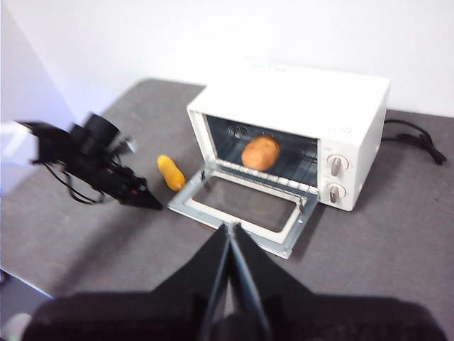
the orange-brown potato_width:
68 mm.
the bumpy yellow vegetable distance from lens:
779 mm.
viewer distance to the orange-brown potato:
649 mm.
